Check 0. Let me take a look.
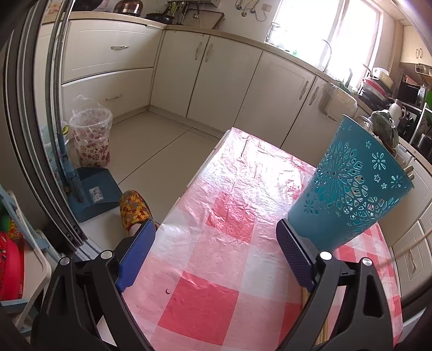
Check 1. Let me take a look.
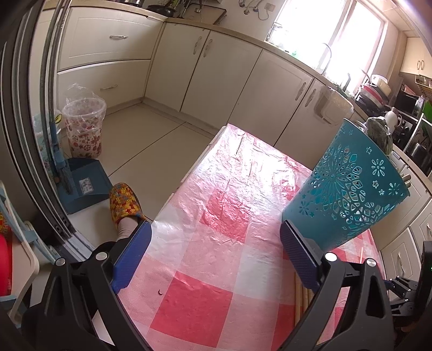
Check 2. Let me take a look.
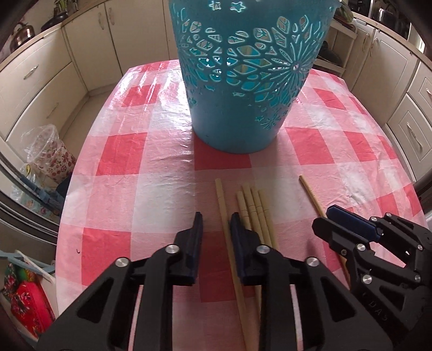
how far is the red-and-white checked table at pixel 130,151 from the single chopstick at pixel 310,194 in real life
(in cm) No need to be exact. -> 19 cm
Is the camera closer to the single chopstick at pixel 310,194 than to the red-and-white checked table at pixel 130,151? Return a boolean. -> True
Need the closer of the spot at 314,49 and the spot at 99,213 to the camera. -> The spot at 314,49
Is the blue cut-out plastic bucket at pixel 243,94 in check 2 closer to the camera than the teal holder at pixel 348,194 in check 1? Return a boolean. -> True
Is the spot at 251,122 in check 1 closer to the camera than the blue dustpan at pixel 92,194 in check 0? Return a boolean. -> False
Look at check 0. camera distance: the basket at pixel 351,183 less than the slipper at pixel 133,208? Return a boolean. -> True
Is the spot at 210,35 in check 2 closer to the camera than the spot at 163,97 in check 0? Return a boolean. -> True
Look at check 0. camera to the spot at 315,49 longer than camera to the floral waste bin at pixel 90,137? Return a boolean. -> True
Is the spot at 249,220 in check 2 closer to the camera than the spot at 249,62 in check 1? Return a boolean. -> True
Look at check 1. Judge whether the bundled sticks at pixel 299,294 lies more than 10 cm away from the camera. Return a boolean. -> True
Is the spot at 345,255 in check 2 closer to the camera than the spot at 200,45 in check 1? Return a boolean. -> True
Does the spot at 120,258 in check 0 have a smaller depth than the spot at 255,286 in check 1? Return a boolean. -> True
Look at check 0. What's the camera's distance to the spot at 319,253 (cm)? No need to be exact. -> 7 cm
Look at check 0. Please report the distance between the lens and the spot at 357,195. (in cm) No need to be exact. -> 12 cm
